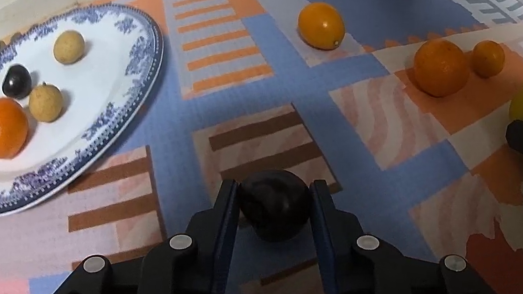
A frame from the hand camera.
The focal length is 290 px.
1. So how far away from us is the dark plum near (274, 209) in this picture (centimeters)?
10.0 centimeters.
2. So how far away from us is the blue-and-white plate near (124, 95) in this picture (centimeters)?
16.2 centimeters.
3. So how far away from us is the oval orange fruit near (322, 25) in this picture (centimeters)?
19.3 centimeters.
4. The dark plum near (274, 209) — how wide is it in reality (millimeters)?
Around 26 millimeters across.
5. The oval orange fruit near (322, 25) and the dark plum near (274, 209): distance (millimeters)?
Looks like 136 millimeters.
